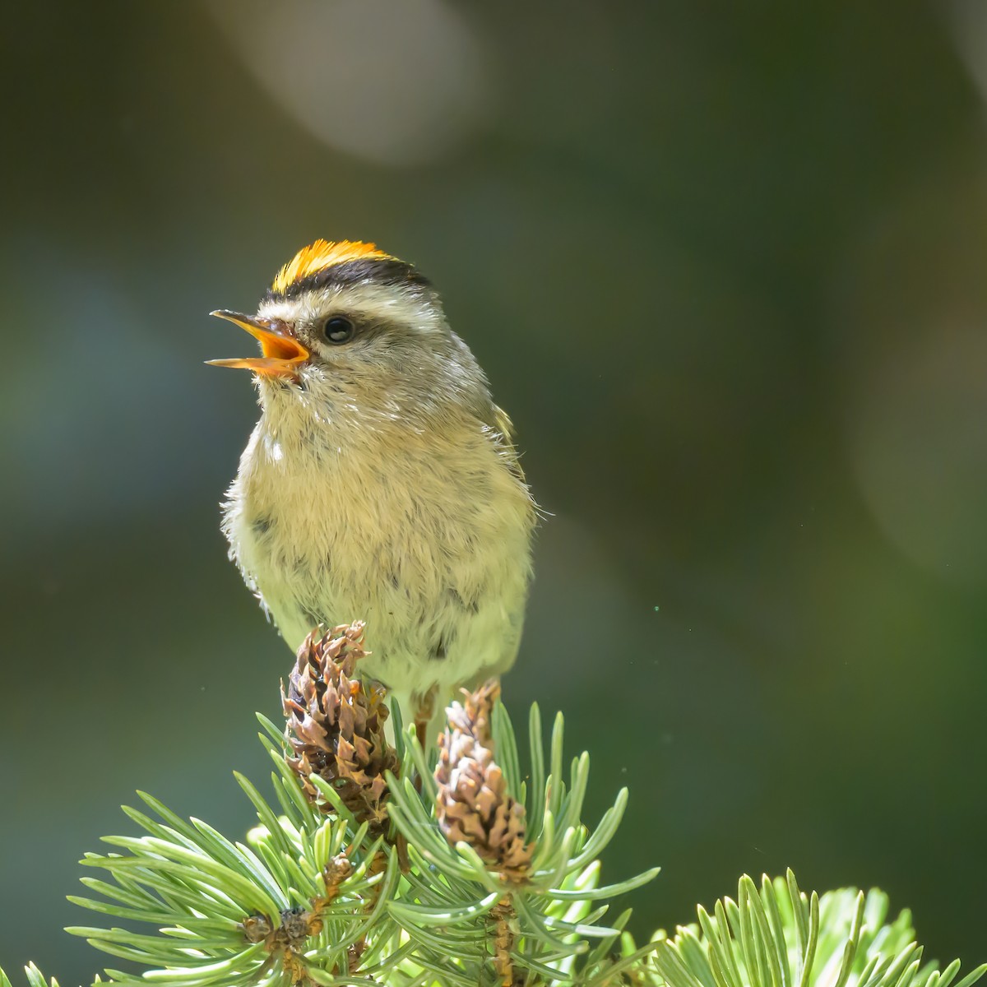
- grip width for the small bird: 38mm.
